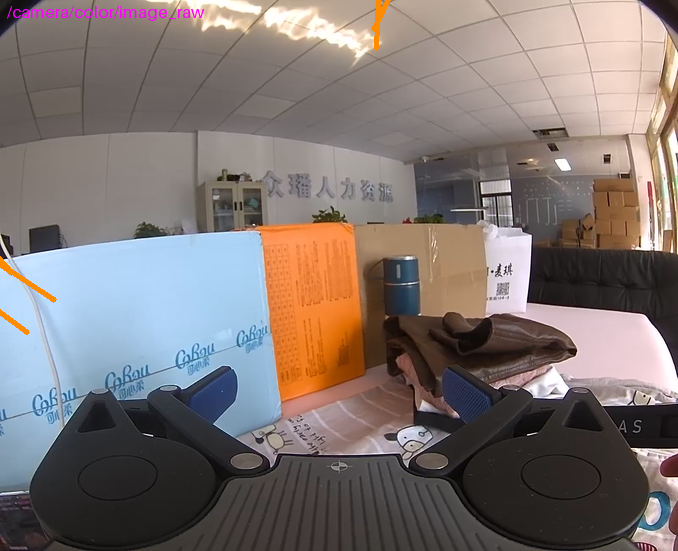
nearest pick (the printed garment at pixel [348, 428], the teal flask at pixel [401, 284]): printed garment
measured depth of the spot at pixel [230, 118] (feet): 10.9
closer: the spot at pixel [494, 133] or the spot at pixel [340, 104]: spot at pixel [340, 104]
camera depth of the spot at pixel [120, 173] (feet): 9.7
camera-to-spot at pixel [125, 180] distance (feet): 9.9
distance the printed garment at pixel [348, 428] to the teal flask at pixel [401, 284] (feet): 0.8
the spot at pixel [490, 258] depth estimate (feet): 2.8
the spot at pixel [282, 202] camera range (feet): 14.4
